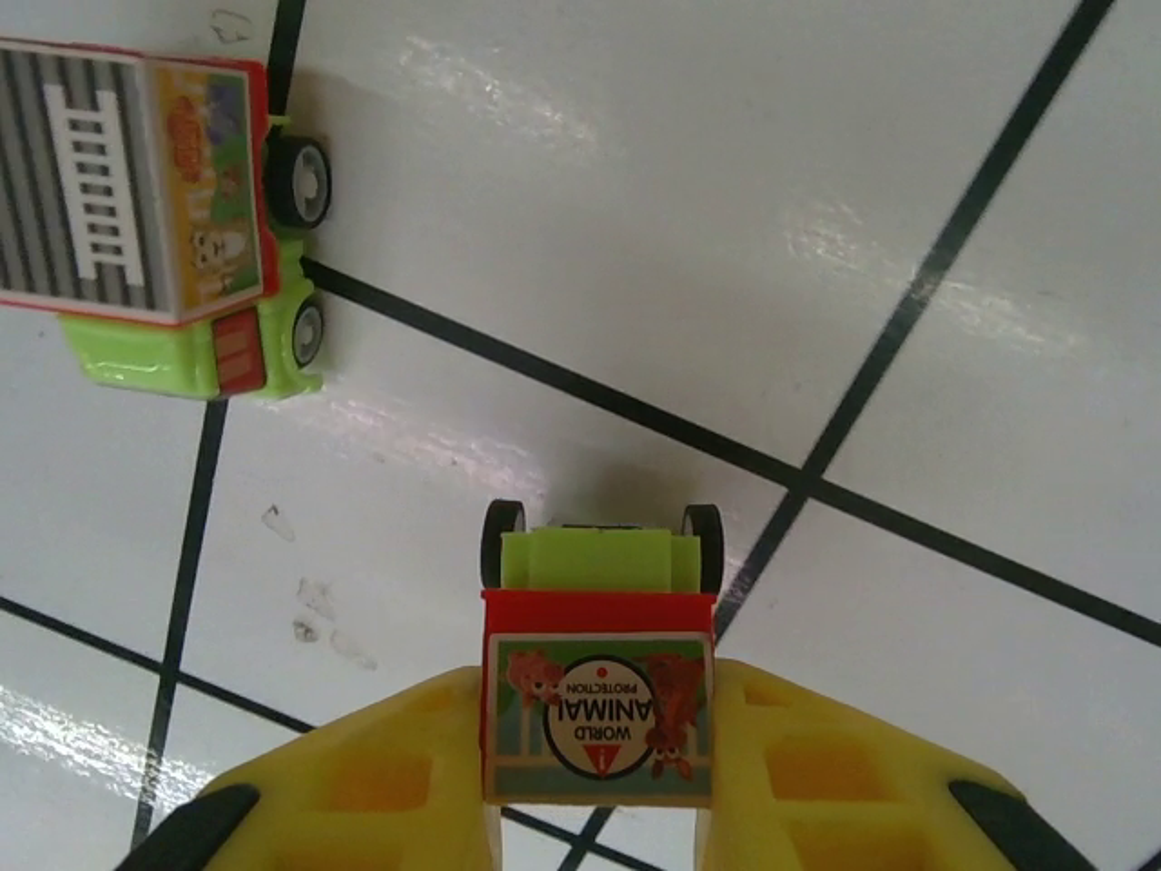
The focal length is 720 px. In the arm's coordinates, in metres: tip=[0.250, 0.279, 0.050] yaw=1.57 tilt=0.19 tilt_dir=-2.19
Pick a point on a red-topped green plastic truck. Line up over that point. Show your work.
Red-topped green plastic truck: pixel (595, 556)
Where the gripper would land: (596, 707)
Error right in the picture ~ 0.000 m
Error up in the picture ~ 0.022 m
Picture right, in the arm's axes = (cos(yaw), sin(yaw)) = (cos(1.57), sin(1.57)) = (0.001, 1.000)
Picture up, in the arm's axes = (-sin(yaw), cos(yaw)) = (-1.000, 0.001)
Move = error right * picture right + error up * picture up = 0.000 * (0.001, 1.000) + 0.022 * (-1.000, 0.001) = (-0.022, 0.000) m
Target = tip + move = (0.250, 0.279) + (-0.022, 0.000) = (0.228, 0.279) m
Distance to move = sqrt((-0.022)**2 + 0.000**2) = 0.022 m
Lined up before moving (within 0.02 m)? 0.022 >= 0.02, so no
